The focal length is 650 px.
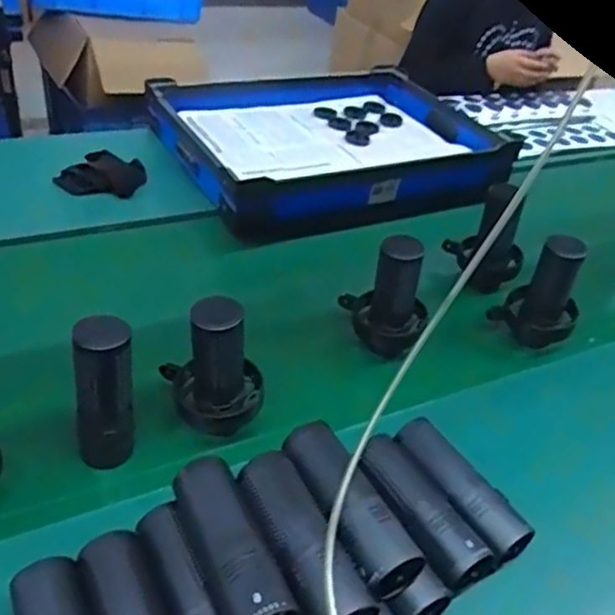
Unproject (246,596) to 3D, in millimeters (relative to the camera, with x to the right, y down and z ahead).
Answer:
(-45, 216, 484)

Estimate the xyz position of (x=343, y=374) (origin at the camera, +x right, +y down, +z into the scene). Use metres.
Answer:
(0.051, 0.094, 0.911)

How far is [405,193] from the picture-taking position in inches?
47.27

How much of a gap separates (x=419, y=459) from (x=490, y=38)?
4.737 ft

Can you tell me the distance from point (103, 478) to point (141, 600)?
0.627ft

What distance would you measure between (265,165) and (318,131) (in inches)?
8.48

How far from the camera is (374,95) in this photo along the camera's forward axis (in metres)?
1.599

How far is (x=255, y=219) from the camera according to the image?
1074 millimetres

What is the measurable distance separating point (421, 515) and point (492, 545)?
0.074 m

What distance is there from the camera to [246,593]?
486 mm

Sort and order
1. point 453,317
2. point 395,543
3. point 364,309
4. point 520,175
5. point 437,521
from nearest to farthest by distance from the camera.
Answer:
point 395,543 → point 437,521 → point 364,309 → point 453,317 → point 520,175

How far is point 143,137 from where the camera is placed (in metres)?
1.427

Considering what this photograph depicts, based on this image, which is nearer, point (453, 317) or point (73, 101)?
point (453, 317)

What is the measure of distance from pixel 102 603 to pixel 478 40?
1679 mm

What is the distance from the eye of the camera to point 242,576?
19.58 inches

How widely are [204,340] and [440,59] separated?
52.97 inches

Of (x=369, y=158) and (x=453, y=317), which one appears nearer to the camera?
(x=453, y=317)

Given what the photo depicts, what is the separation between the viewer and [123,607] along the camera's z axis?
0.525 metres

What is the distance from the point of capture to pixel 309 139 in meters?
1.385

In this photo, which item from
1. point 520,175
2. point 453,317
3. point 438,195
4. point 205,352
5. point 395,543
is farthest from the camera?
point 520,175

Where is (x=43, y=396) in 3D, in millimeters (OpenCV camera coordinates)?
(-345, 116, 847)

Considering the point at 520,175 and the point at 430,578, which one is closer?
the point at 430,578

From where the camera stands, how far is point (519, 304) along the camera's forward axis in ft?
3.114
